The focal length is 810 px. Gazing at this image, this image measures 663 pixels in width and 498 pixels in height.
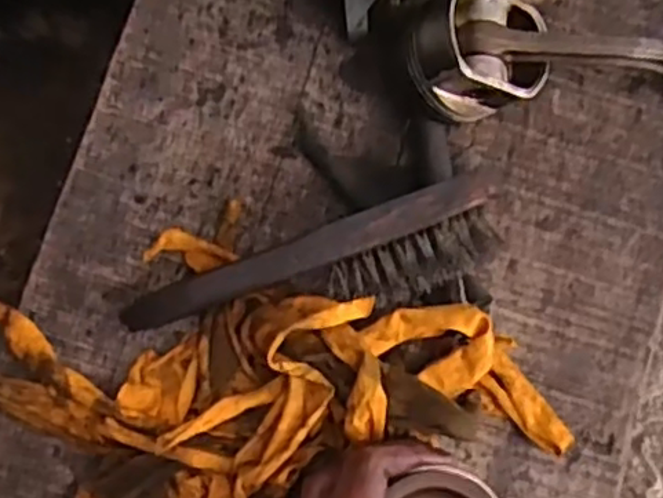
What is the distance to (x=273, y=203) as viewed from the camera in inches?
18.14

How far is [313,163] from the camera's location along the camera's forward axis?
45.8 cm

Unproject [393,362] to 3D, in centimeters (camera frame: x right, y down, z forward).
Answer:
(3.3, 6.0, 43.0)

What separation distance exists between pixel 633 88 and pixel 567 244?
4.08 inches

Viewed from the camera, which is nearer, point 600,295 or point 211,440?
point 211,440

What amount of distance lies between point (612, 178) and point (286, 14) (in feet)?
0.697

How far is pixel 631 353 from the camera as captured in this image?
1.492 ft

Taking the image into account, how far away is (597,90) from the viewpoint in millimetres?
481

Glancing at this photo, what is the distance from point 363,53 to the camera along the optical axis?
1.563 ft

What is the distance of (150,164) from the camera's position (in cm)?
45.6

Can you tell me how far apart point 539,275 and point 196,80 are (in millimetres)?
225

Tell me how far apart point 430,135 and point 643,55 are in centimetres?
11.9

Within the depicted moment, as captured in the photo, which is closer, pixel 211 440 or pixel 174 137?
pixel 211 440

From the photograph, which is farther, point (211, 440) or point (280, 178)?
point (280, 178)

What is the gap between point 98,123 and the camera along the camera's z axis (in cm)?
45.8

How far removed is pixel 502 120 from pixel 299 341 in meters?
0.178

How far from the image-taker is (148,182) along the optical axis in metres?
0.454

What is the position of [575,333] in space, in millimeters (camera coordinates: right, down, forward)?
(137, 47, 456)

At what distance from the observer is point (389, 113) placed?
47.5cm

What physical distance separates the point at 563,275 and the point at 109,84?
0.278 meters

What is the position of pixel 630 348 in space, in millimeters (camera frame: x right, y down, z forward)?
(167, 56, 455)
